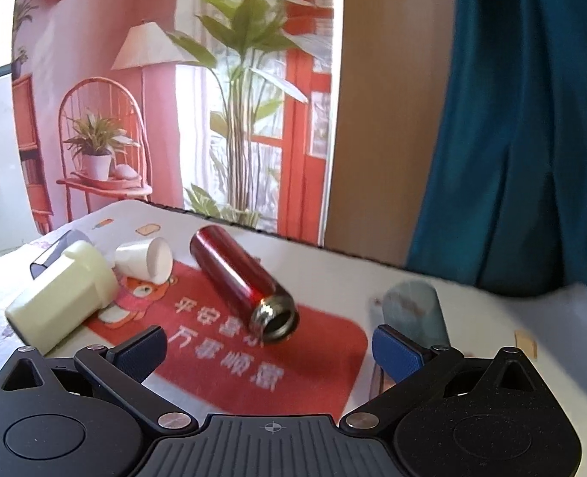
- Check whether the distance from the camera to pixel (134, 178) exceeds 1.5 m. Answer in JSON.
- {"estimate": false}
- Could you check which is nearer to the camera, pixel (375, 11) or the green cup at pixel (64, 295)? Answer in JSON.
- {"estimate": "green cup at pixel (64, 295)"}
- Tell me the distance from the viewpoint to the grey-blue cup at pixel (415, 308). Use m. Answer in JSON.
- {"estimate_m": 0.31}
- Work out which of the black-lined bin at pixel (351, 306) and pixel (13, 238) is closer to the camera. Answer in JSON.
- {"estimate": null}
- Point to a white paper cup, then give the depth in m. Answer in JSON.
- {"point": [146, 259], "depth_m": 0.38}
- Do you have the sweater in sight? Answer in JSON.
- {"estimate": false}
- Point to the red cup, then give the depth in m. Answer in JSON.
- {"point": [242, 283], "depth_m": 0.34}
